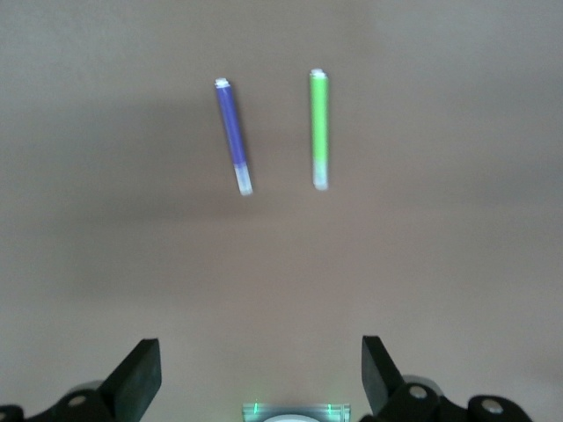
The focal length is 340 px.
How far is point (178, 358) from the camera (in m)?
0.563
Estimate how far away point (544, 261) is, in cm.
46.1
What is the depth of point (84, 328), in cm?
54.1
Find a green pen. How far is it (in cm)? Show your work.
Pixel: (319, 130)
Endpoints: (319, 69), (319, 190)
Size in the image = 190 - 69 = 121 px
Actual size ~ 13.9 cm
Depth = focal length * actual size / size in the image = 340 * 13.9 / 121 = 39.1 cm
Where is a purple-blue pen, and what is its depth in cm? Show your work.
Pixel: (232, 135)
Endpoints: (221, 78), (246, 195)
Size in the image = sqrt((246 - 221)**2 + (195 - 78)**2) = 120 px
Actual size ~ 14.0 cm
Depth = focal length * actual size / size in the image = 340 * 14.0 / 120 = 39.7 cm
